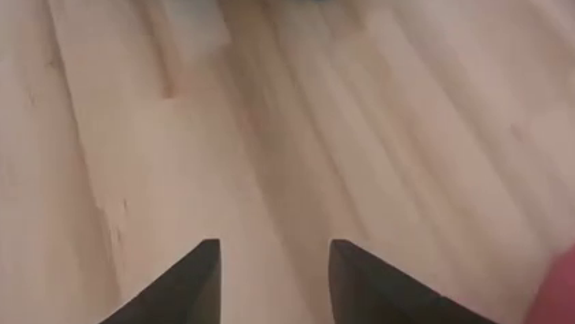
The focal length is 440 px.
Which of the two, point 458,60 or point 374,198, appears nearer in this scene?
point 374,198

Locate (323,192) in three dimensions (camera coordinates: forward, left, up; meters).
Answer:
(0.296, -0.022, -0.020)

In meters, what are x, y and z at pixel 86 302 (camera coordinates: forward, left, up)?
(0.271, 0.130, -0.091)

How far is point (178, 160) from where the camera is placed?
0.31m

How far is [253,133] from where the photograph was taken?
1.033 feet

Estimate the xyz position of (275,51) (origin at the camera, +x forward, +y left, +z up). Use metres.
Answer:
(0.341, 0.010, 0.083)

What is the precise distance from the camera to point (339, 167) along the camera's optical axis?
11.92 inches

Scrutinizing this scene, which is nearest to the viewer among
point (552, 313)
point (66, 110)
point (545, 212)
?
point (552, 313)

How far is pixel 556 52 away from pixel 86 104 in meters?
0.34

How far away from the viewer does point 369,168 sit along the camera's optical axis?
11.87 inches

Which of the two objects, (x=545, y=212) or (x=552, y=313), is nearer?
(x=552, y=313)

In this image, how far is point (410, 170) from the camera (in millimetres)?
300

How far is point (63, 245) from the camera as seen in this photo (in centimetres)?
28.7

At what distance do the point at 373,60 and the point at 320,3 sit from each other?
0.07 meters

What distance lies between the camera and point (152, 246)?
0.28 m

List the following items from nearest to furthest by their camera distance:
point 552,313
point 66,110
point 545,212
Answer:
point 552,313, point 545,212, point 66,110

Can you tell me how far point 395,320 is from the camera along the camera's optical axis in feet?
0.24

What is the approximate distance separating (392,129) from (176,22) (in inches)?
7.48

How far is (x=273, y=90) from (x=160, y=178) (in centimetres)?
10.3

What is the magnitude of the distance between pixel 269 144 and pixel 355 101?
6.8cm

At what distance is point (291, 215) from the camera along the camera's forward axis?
0.954ft

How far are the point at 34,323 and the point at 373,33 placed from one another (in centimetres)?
31.2
